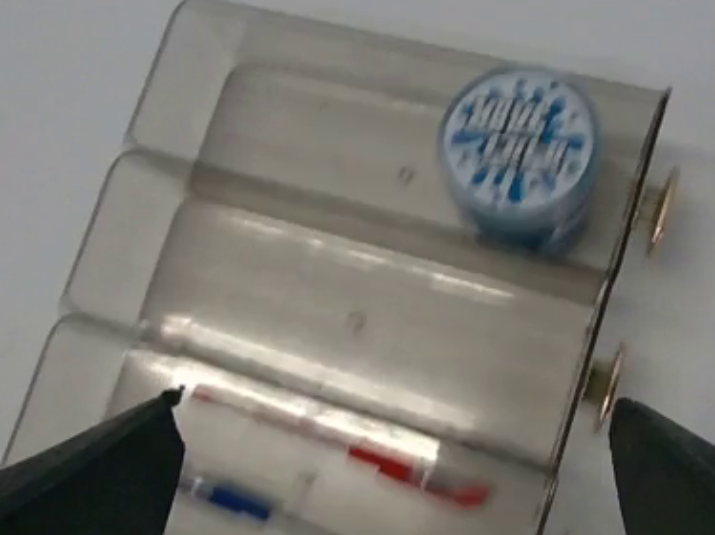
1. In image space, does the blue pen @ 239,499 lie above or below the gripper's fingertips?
Below
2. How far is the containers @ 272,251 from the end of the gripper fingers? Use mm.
241 mm
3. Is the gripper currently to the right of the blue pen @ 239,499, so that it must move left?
Yep
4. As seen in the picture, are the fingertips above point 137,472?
Yep
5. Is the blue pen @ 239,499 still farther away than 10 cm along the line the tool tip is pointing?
Nope
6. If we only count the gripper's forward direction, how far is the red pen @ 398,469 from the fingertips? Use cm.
9.0 cm
